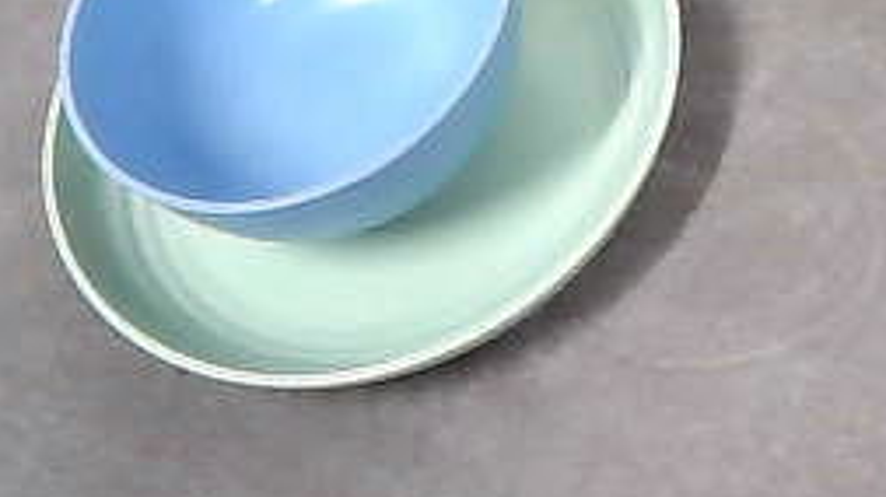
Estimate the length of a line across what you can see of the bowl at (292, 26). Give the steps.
Physical span: about 13.2 cm
Edge pixels: (64, 26), (516, 26)
Span in the image = 516 - 64 = 452 px
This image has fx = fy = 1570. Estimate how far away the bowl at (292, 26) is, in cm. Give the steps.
Depth = focal length * physical span / span in the image = 1570 * 13.2 / 452 = 45.8 cm
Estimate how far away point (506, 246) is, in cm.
45.6
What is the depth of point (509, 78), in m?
0.45
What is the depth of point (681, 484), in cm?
42.1
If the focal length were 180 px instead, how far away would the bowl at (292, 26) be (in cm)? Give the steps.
Depth = focal length * physical span / span in the image = 180 * 13.2 / 452 = 5.3 cm
